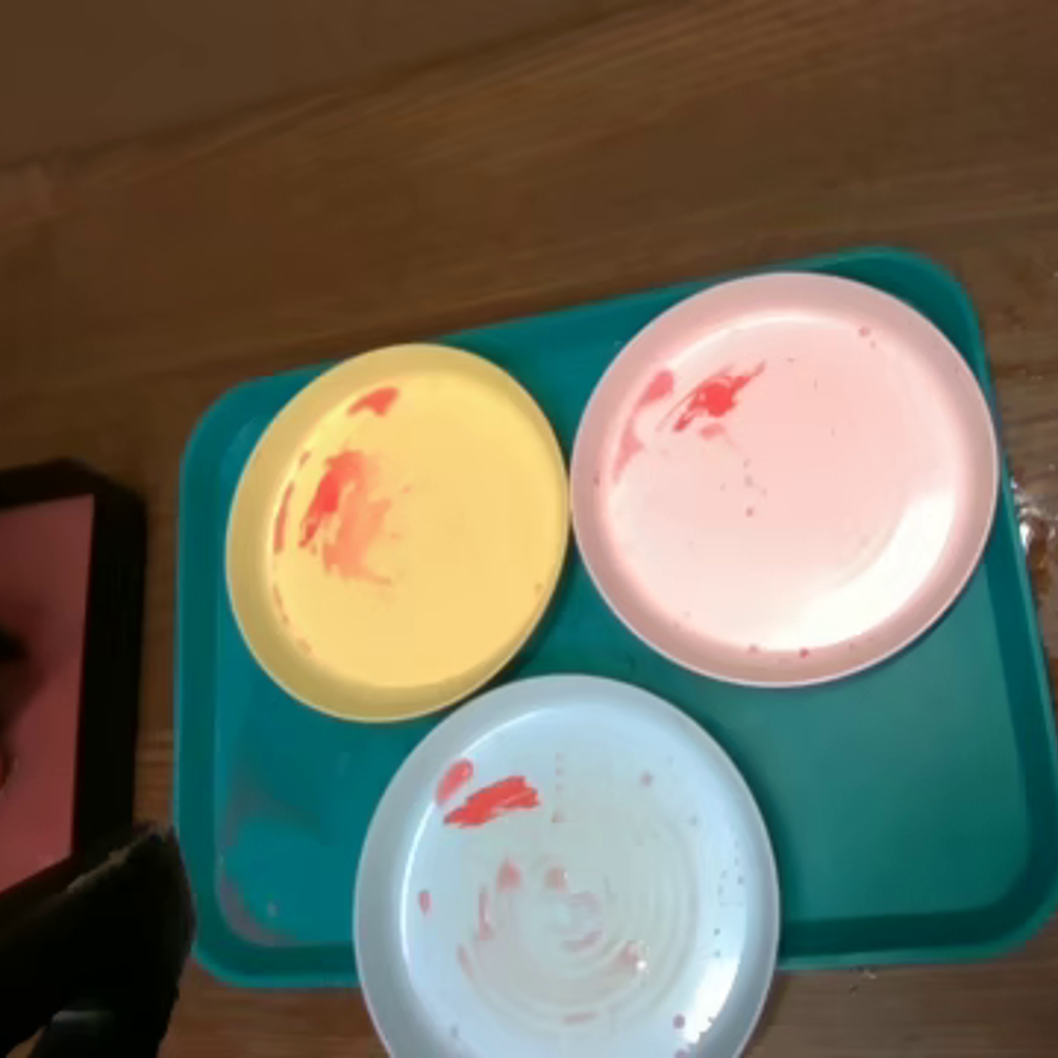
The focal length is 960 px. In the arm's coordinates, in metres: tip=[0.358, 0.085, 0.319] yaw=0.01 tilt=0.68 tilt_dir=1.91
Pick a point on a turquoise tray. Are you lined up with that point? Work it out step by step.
Turquoise tray: pixel (900, 759)
Where the gripper would land if lowered vertically: (837, 765)
Offset right in the image ≈ 0.026 m
Offset up in the image ≈ 0.003 m
Image right, in the arm's axes = (cos(yaw), sin(yaw)) = (cos(0.01), sin(0.01)) = (1.000, 0.010)
Image up, in the arm's axes = (-sin(yaw), cos(yaw)) = (-0.010, 1.000)
Move = offset right × image right + offset up × image up = 0.026 × (1.000, 0.010) + 0.003 × (-0.010, 1.000) = (0.026, 0.003) m
Goal = tip + move = (0.358, 0.085) + (0.026, 0.003) = (0.384, 0.088) m
Distance to move = √(0.026² + 0.003²) = 0.026 m
Lined up (within 0.02 m)? 0.026 ≥ 0.02, so no
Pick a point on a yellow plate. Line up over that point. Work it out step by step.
Yellow plate: pixel (398, 530)
Where the gripper would land if lowered vertically: (837, 765)
Offset right in the image ≈ -0.212 m
Offset up in the image ≈ 0.111 m
Image right, in the arm's axes = (cos(yaw), sin(yaw)) = (cos(0.01), sin(0.01)) = (1.000, 0.010)
Image up, in the arm's axes = (-sin(yaw), cos(yaw)) = (-0.010, 1.000)
Move = offset right × image right + offset up × image up = -0.212 × (1.000, 0.010) + 0.111 × (-0.010, 1.000) = (-0.213, 0.109) m
Goal = tip + move = (0.358, 0.085) + (-0.213, 0.109) = (0.145, 0.194) m
Distance to move = √((-0.213)² + 0.109²) = 0.239 m
Lined up before moving (within 0.02 m)? 0.239 ≥ 0.02, so no
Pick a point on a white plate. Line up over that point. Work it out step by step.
White plate: pixel (568, 886)
Where the gripper would land if lowered vertically: (837, 765)
Offset right in the image ≈ -0.115 m
Offset up in the image ≈ -0.052 m
Image right, in the arm's axes = (cos(yaw), sin(yaw)) = (cos(0.01), sin(0.01)) = (1.000, 0.010)
Image up, in the arm's axes = (-sin(yaw), cos(yaw)) = (-0.010, 1.000)
Move = offset right × image right + offset up × image up = -0.115 × (1.000, 0.010) + (-0.052) × (-0.010, 1.000) = (-0.114, -0.053) m
Goal = tip + move = (0.358, 0.085) + (-0.114, -0.053) = (0.244, 0.032) m
Distance to move = √((-0.114)² + (-0.053)²) = 0.126 m
Lined up before moving (within 0.02 m)? 0.126 ≥ 0.02, so no
